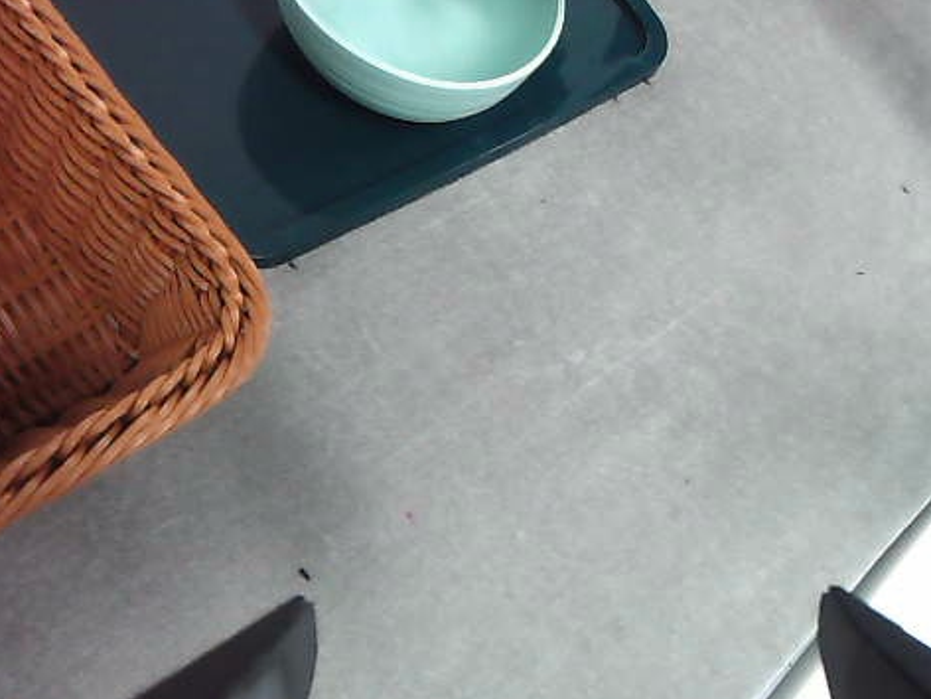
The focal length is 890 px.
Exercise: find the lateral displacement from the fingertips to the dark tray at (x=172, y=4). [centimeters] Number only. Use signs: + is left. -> +16.6
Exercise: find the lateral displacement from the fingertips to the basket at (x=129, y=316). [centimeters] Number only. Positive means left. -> +15.3
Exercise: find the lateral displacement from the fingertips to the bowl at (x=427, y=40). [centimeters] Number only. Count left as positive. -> +6.7
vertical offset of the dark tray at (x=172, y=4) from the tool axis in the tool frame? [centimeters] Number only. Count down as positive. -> -9.5
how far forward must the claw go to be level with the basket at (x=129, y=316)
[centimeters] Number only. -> 19.6
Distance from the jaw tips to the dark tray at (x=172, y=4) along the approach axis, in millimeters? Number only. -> 303
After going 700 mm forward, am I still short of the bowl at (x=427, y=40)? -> no
